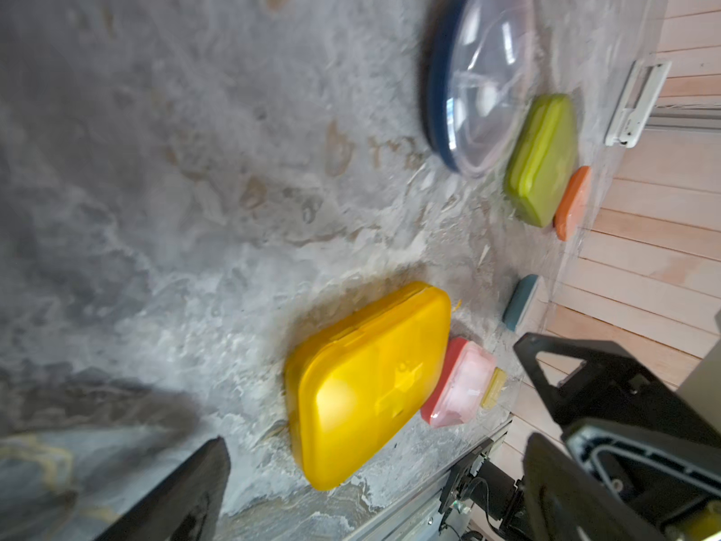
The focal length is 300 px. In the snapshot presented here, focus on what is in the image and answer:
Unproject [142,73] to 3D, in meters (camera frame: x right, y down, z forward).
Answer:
(-0.045, -0.039, 0.066)

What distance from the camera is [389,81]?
0.370 feet

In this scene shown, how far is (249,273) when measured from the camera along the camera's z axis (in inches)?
3.85

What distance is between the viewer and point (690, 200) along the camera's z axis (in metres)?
0.619

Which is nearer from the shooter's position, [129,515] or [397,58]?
[129,515]

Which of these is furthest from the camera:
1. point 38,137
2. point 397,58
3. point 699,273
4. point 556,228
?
point 699,273

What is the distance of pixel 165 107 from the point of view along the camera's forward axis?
7.1 cm

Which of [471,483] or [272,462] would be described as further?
[471,483]

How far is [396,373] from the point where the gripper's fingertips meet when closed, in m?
0.052

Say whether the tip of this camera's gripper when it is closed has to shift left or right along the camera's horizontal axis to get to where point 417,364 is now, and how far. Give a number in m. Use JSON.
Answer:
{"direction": "right", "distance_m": 0.026}

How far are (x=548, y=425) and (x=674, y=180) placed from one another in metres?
0.589

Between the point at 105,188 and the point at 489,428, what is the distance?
1.982 ft

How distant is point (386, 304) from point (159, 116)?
105mm

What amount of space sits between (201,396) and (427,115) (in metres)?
0.134

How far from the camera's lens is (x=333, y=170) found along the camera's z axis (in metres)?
0.108

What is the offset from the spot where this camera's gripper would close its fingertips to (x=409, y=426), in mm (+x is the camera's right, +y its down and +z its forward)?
(36, 65, 145)

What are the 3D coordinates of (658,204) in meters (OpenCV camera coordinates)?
(0.669, -0.139, 0.649)

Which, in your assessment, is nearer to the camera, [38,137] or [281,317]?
[38,137]

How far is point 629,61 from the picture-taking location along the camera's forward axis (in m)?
0.386

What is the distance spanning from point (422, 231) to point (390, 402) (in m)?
0.083

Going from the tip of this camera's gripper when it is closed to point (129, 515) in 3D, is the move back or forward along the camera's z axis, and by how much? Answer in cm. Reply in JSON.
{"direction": "back", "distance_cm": 2.7}

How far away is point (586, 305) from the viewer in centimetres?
69.2

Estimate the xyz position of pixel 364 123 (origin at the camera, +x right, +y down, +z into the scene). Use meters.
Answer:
(0.002, -0.050, 0.111)

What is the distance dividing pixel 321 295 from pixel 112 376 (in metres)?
0.066

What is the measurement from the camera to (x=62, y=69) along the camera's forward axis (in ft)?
0.192

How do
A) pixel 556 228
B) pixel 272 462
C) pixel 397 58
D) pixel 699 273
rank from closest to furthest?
pixel 397 58 < pixel 272 462 < pixel 556 228 < pixel 699 273

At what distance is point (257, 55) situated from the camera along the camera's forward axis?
0.080 m
